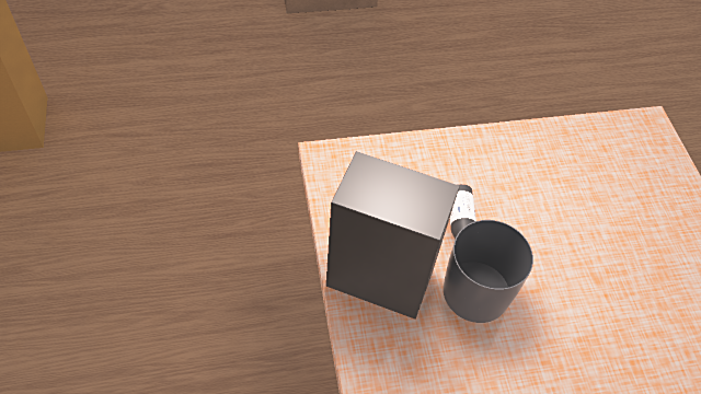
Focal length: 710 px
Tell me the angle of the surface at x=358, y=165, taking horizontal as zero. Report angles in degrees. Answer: approximately 0°
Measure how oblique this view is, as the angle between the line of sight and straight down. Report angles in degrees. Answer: approximately 35°
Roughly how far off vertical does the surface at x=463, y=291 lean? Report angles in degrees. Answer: approximately 2°
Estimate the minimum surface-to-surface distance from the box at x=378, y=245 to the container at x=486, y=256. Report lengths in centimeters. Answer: approximately 1.8 centimeters
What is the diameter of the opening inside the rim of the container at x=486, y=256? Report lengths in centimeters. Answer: approximately 11.8 centimeters
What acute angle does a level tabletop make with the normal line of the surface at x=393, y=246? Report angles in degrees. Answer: approximately 0°
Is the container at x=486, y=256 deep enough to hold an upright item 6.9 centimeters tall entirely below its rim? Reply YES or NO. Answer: YES
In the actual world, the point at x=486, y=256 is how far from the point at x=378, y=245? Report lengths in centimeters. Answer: approximately 26.2 centimeters
